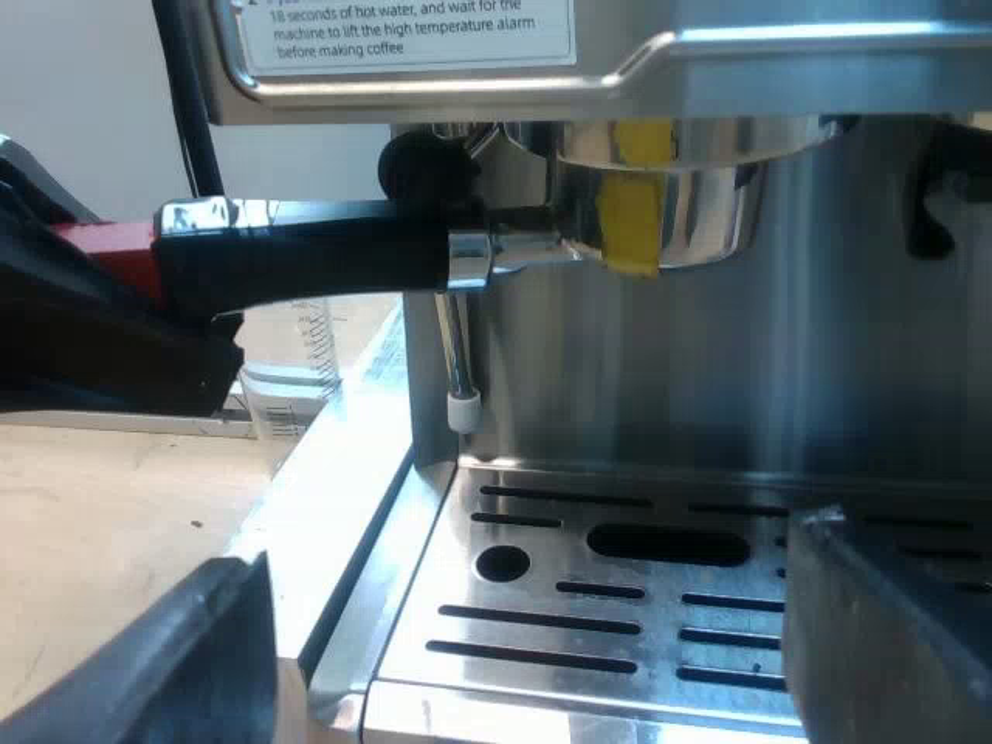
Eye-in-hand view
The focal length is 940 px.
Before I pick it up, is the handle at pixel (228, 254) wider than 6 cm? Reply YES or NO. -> NO
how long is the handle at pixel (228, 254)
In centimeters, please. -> My estimate is 7.4 cm.
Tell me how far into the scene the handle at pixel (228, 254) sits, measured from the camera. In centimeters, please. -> It's about 23.6 cm away.
